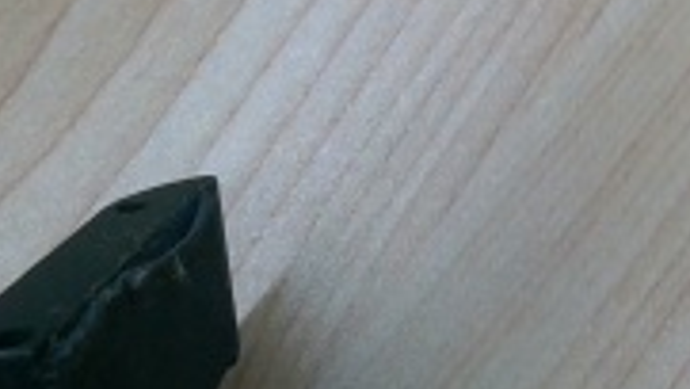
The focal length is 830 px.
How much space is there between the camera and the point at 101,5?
13.2 cm

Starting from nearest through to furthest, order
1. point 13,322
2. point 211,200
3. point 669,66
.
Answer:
point 13,322, point 211,200, point 669,66

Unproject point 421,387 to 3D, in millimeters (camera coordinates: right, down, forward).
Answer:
(9, 23, 98)

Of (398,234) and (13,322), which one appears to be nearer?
(13,322)

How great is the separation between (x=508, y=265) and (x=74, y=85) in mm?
67

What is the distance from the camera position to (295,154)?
0.379 feet

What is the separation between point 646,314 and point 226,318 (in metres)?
0.05

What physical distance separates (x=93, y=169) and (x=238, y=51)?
0.085 feet

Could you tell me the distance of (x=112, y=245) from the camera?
0.265 ft

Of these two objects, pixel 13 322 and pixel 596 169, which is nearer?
pixel 13 322

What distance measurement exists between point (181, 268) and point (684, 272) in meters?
0.06

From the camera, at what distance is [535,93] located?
114mm

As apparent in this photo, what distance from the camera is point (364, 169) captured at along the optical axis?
11.3 cm

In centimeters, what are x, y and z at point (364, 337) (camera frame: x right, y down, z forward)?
(0.3, 1.8, 10.2)

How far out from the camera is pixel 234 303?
102 millimetres

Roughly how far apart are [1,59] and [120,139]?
2.3 centimetres

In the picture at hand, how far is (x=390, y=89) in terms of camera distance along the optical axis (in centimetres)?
11.8

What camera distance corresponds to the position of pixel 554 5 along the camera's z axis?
121mm

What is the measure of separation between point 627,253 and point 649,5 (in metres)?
0.04

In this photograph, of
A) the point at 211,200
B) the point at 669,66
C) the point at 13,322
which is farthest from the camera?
the point at 669,66

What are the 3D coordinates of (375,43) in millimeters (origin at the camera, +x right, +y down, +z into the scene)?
(5, -22, 122)

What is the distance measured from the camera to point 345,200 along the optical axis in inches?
4.39
